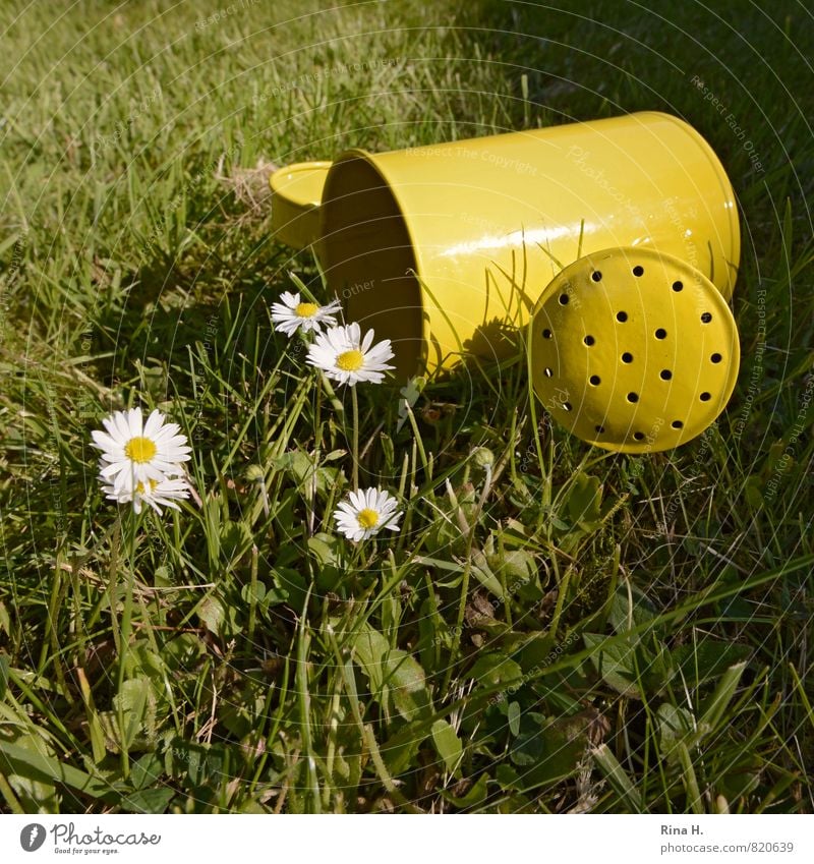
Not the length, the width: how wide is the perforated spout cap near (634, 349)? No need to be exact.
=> 5 centimetres
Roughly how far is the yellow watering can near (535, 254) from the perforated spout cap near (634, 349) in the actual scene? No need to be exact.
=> 5 centimetres
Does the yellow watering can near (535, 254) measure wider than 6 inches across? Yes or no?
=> No
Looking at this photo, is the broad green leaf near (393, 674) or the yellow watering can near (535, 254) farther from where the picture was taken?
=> The yellow watering can
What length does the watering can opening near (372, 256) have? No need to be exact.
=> 7 centimetres
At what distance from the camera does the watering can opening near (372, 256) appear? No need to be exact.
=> 41 centimetres
